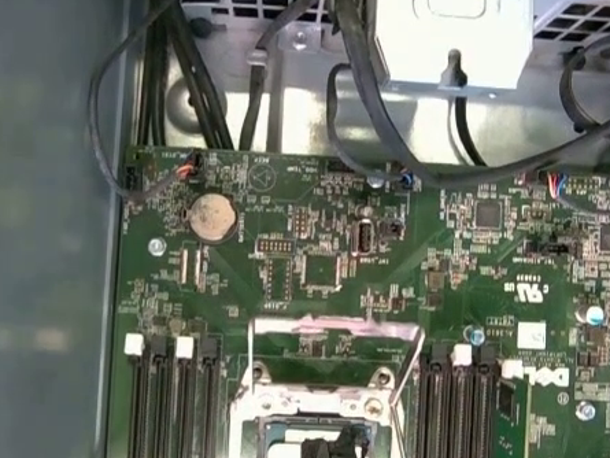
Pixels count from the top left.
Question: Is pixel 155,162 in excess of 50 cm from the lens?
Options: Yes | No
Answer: No

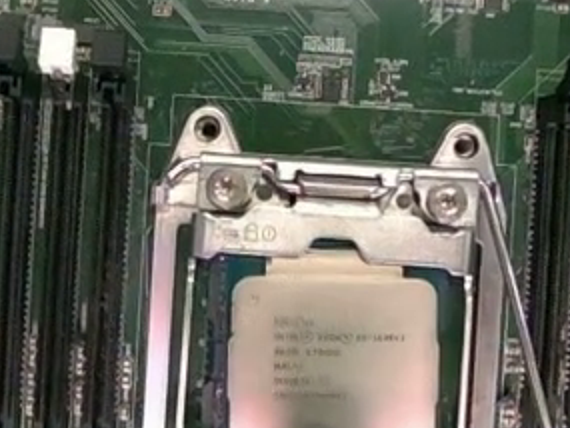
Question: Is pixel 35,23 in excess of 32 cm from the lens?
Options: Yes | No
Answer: No

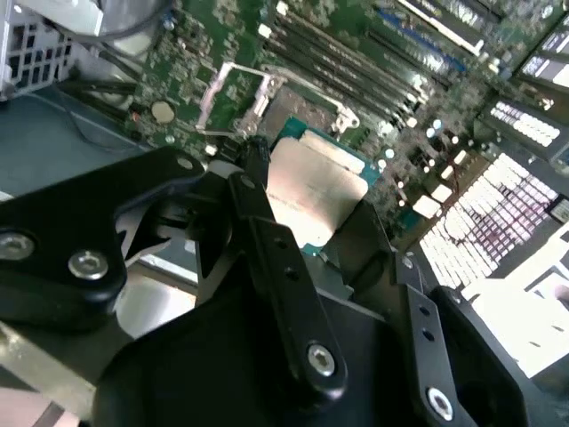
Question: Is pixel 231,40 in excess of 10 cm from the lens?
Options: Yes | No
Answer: Yes

